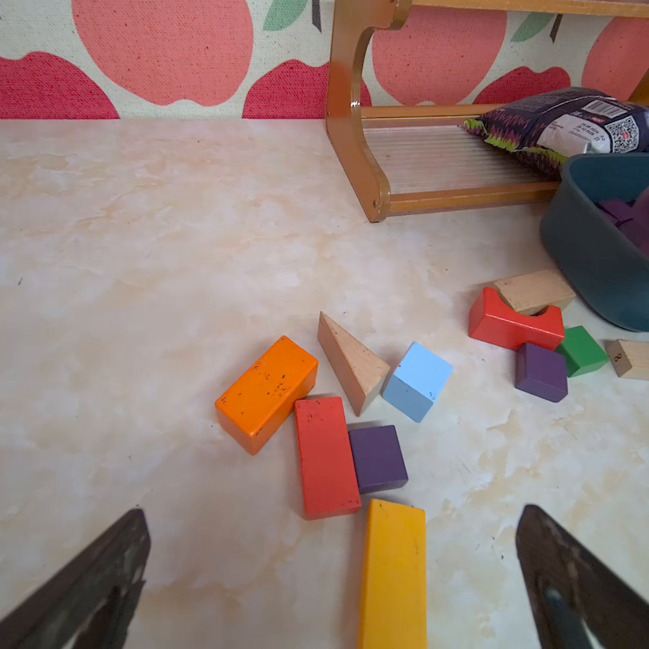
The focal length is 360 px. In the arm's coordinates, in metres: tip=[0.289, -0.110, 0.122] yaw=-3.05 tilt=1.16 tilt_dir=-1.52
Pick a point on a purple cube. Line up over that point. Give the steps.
Purple cube: at (377, 458)
Going straight down, the gripper lands at: (305, 577)
Offset right in the image ≈ 0.038 m
Offset up in the image ≈ 0.052 m
Image right, in the arm's axes = (cos(yaw), sin(yaw)) = (cos(-3.05), sin(-3.05)) = (-0.996, -0.091)
Image up, in the arm's axes = (-sin(yaw), cos(yaw)) = (0.091, -0.996)
Move = offset right × image right + offset up × image up = 0.038 × (-0.996, -0.091) + 0.052 × (0.091, -0.996) = (-0.033, -0.055) m
New position = tip + move = (0.289, -0.110) + (-0.033, -0.055) = (0.256, -0.165) m
Length of the move = √((-0.033)² + (-0.055)²) = 0.064 m
Lined up before moving (within 0.02 m)? 0.064 ≥ 0.02, so no
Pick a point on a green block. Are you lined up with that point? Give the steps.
Green block: at (581, 351)
Going straight down, the gripper lands at: (305, 577)
Offset right in the image ≈ 0.194 m
Offset up in the image ≈ 0.128 m
Image right, in the arm's axes = (cos(yaw), sin(yaw)) = (cos(-3.05), sin(-3.05)) = (-0.996, -0.091)
Image up, in the arm's axes = (-sin(yaw), cos(yaw)) = (0.091, -0.996)
Move = offset right × image right + offset up × image up = 0.194 × (-0.996, -0.091) + 0.128 × (0.091, -0.996) = (-0.182, -0.145) m
New position = tip + move = (0.289, -0.110) + (-0.182, -0.145) = (0.107, -0.255) m
Length of the move = √((-0.182)² + (-0.145)²) = 0.233 m
Lined up (within 0.02 m)? 0.233 ≥ 0.02, so no
